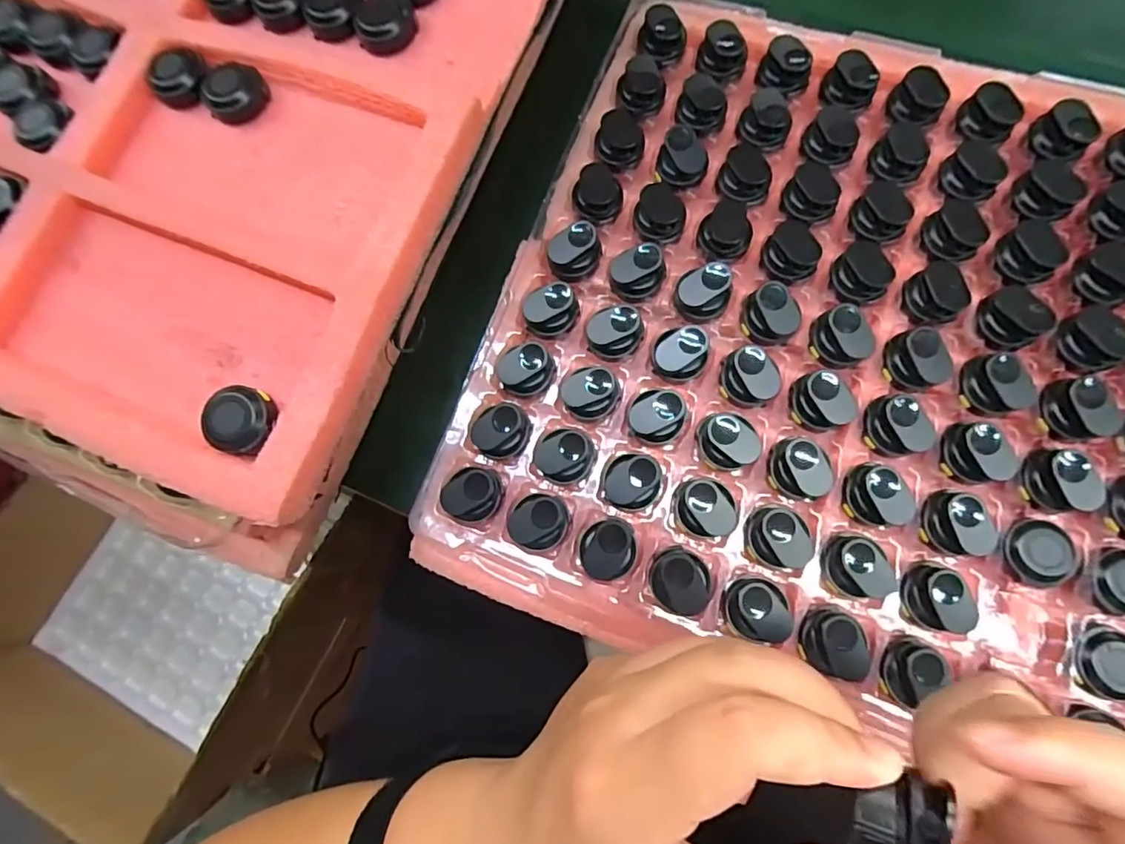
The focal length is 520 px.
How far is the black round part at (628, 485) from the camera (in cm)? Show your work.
Edge pixels: (602, 482), (661, 482)
Real size ≈ 3.0 cm
Apparent size = 661 − 602 = 59 px
Depth = focal length × real size ÷ apparent size = 520 × 3.0 ÷ 59 = 26.4 cm
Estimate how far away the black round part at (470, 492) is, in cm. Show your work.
Edge pixels: (439, 495), (502, 495)
Real size ≈ 3.2 cm
Apparent size = 502 − 439 = 63 px
Depth = focal length × real size ÷ apparent size = 520 × 3.2 ÷ 63 = 26.4 cm
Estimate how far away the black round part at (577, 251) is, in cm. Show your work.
Edge pixels: (573, 223), (573, 281)
Real size ≈ 3.2 cm
Apparent size = 281 − 223 = 58 px
Depth = focal length × real size ÷ apparent size = 520 × 3.2 ÷ 58 = 28.7 cm
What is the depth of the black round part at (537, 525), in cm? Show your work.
Edge pixels: (506, 521), (568, 521)
Real size ≈ 3.1 cm
Apparent size = 568 − 506 = 62 px
Depth = focal length × real size ÷ apparent size = 520 × 3.1 ÷ 62 = 26.0 cm
